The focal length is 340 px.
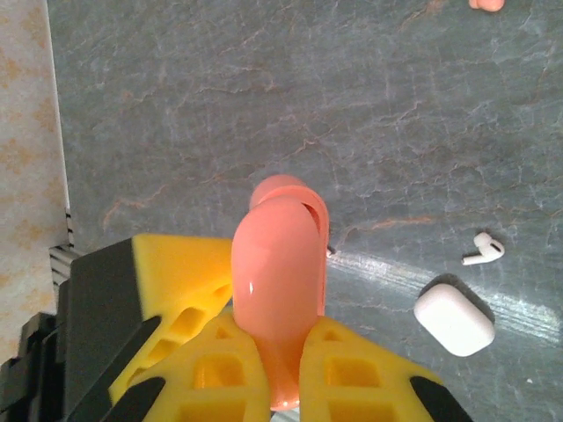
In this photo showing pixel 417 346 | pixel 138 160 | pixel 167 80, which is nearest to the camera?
pixel 417 346

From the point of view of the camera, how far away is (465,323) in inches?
10.86

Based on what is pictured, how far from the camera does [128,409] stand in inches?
2.13

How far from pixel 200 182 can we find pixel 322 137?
171mm

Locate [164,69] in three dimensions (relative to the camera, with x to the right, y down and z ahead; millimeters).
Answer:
(-144, -165, 409)

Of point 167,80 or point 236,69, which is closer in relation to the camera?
point 236,69

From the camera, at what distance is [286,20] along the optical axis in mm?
318

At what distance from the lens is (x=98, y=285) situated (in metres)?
0.12

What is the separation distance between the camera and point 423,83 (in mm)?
271

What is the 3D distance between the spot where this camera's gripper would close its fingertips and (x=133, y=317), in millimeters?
54

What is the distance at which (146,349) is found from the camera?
0.12 metres

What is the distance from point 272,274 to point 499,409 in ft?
1.08

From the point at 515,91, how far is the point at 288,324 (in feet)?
0.84

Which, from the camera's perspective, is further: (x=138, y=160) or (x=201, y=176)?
(x=138, y=160)

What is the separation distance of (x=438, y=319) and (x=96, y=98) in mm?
513

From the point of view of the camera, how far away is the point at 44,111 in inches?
23.92

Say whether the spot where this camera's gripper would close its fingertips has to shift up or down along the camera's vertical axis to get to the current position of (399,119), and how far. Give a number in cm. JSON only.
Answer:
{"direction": "up", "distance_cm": 10.9}

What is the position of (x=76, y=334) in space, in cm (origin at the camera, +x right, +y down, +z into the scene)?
(-7.1, 4.3, 11.6)

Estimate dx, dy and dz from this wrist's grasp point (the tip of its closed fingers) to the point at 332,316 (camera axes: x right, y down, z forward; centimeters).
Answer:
(5.0, 8.0, 26.9)

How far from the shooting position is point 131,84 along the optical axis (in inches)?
17.51

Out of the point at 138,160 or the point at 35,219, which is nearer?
the point at 138,160

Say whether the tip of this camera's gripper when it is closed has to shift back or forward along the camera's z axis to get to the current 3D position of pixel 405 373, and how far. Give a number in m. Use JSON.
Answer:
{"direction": "back", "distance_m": 0.030}

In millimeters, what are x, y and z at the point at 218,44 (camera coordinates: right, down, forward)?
(-70, -174, 363)

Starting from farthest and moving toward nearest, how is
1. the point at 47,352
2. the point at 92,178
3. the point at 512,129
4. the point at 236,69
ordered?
the point at 92,178 > the point at 236,69 > the point at 512,129 > the point at 47,352

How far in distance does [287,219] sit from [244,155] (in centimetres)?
30.5

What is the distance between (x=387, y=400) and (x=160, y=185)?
1.458 feet

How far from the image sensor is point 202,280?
0.400 feet
